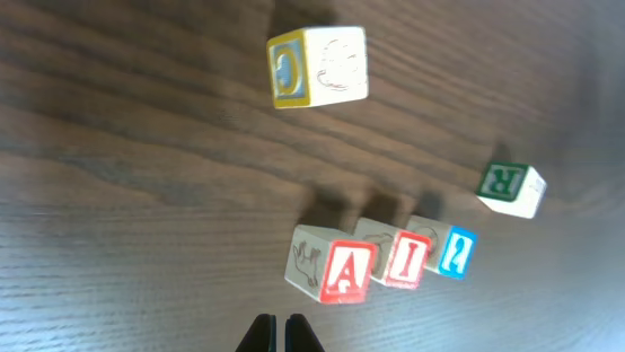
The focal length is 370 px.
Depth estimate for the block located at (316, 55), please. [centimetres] 14.2 cm.
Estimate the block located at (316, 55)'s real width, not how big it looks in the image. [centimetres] 2.9 cm.
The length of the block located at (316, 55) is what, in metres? 0.042 m.
